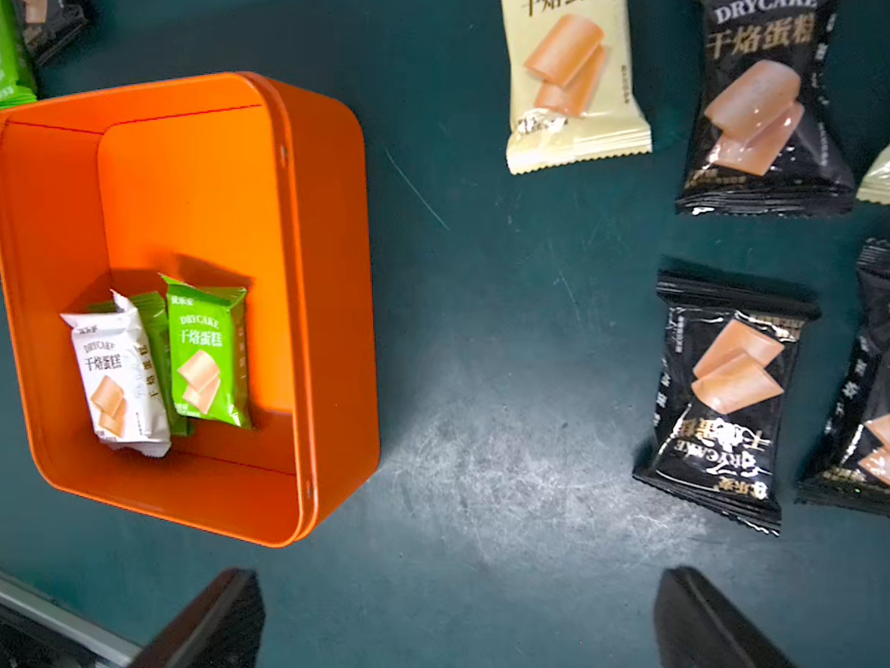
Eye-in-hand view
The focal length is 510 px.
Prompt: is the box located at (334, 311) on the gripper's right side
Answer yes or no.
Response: no

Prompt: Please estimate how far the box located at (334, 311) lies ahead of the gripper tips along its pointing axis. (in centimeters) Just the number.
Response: 14.2

